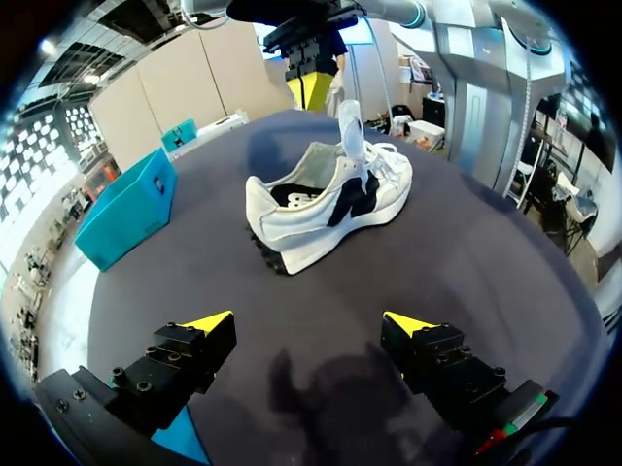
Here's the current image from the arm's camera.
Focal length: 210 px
Of the point at (168, 165) and the shoe located at (330, 199), the one in front from the camera's view is the shoe located at (330, 199).
Between the point at (314, 85) and the tongue located at (350, 131), the object deeper in the scene is the tongue located at (350, 131).
From the shoe located at (330, 199) to the tongue located at (350, 131) it is 81 mm.
